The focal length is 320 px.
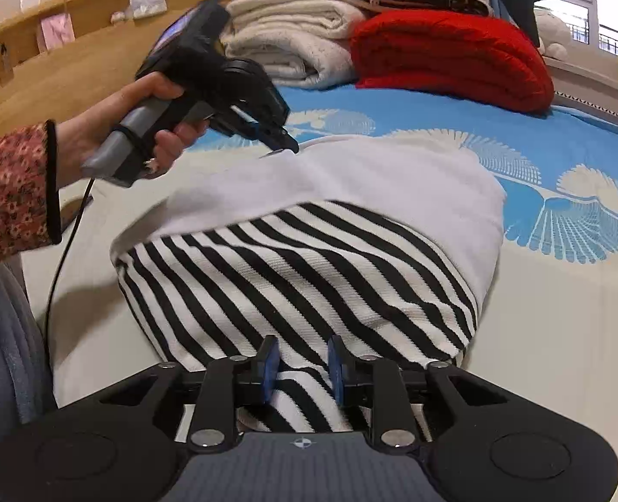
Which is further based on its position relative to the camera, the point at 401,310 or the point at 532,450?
the point at 401,310

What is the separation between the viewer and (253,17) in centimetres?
92.9

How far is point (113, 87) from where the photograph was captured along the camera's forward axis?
867 mm

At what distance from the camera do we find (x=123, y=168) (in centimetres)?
21.0

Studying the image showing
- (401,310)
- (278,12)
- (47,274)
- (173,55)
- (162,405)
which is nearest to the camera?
(162,405)

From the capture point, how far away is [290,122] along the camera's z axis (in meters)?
0.68

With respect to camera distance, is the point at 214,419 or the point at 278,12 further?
the point at 278,12

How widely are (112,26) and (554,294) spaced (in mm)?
1336

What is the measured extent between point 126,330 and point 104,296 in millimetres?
86

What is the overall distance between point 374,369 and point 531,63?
812 millimetres

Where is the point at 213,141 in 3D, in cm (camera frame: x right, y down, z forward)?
(-20.8, -24.1, 65.9)

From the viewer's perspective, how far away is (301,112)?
0.73 m

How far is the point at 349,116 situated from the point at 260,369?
66.8 centimetres

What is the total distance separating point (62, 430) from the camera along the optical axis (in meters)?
0.04

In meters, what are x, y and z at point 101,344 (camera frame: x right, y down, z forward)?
(-0.185, 0.080, 0.236)

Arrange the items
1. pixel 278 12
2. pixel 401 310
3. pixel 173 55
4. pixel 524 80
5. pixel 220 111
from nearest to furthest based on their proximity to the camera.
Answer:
pixel 401 310, pixel 173 55, pixel 220 111, pixel 524 80, pixel 278 12

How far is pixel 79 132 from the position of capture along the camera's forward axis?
19.2 centimetres

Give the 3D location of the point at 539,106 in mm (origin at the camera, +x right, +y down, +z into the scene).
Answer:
(559, -364, 581)

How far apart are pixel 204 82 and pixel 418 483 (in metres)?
0.26

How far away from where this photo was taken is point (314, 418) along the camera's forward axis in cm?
10.2

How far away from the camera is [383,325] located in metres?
0.13

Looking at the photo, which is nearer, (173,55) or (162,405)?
(162,405)

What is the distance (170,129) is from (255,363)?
0.21 m
